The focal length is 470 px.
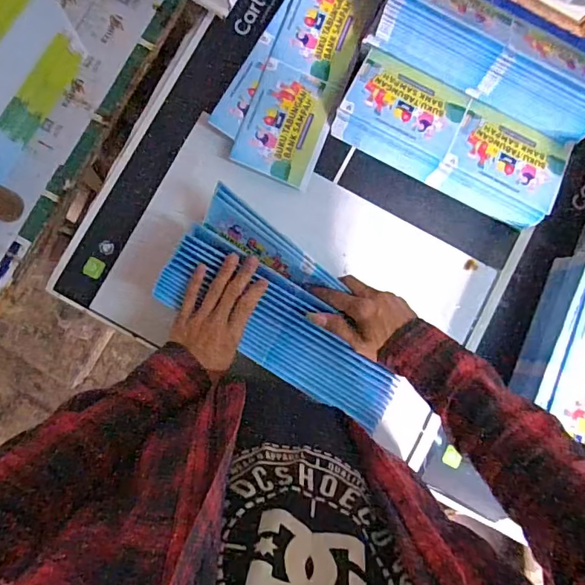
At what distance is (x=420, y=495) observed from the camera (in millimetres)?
526

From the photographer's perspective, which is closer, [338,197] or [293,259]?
[293,259]

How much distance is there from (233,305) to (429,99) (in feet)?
1.283

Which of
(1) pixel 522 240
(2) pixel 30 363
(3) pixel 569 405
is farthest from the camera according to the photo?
(2) pixel 30 363

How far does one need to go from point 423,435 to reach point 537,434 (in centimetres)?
25.6

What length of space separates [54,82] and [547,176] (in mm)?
665

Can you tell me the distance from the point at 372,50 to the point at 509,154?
9.32 inches

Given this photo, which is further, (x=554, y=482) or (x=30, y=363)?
(x=30, y=363)

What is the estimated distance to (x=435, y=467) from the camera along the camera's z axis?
0.685 m

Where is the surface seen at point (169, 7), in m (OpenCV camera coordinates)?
(-0.176, -0.409, 0.647)

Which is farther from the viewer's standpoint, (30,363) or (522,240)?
(30,363)

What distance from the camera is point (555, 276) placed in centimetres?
68.2

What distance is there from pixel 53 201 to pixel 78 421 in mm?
326

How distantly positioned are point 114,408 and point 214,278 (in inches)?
6.80

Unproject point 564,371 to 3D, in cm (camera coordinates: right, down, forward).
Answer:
(33.7, 9.6, 61.4)

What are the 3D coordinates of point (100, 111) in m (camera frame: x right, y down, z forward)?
(-0.268, -0.252, 0.634)

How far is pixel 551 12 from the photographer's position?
611mm

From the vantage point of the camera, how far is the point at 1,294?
1.978 feet

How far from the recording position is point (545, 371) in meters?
0.620

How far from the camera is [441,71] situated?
64.0 centimetres

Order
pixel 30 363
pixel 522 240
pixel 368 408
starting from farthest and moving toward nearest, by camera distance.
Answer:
1. pixel 30 363
2. pixel 522 240
3. pixel 368 408

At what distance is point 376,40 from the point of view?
2.090 feet

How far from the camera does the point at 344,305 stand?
540mm
